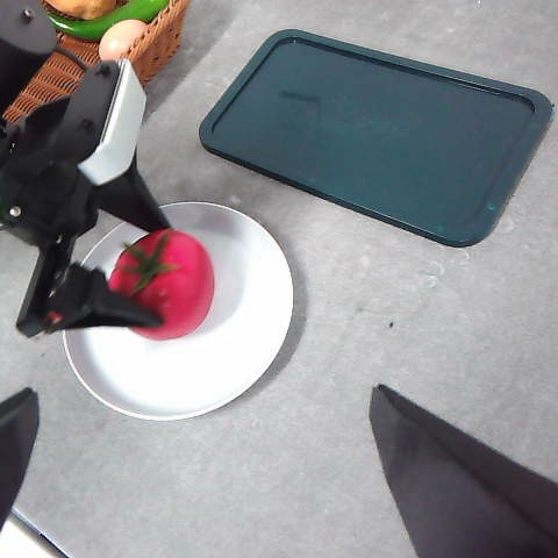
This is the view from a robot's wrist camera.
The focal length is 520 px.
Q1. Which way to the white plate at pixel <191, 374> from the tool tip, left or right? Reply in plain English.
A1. Relative to the gripper, the white plate at pixel <191, 374> is on the left.

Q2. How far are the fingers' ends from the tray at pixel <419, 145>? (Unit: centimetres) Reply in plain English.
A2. The tray at pixel <419, 145> sits 38.5 centimetres from the gripper's fingertips.

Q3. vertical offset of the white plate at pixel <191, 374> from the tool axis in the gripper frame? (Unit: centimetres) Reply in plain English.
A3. For the arm to point straight at the white plate at pixel <191, 374>, its up/down shift in gripper coordinates is 13.7 centimetres down.

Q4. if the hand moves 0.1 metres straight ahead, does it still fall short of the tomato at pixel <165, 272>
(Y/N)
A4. Y

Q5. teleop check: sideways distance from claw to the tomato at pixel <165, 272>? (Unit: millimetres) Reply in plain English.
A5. The side offset from the fingertips to the tomato at pixel <165, 272> works out to 27 millimetres to the left.

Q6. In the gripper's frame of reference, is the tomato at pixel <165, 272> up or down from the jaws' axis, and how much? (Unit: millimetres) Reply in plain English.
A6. The gripper's vertical error to the tomato at pixel <165, 272>, expressed in its own frame, is 54 millimetres down.

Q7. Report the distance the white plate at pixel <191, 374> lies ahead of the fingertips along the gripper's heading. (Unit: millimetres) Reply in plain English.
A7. The along-axis distance from the fingertips to the white plate at pixel <191, 374> works out to 234 millimetres.

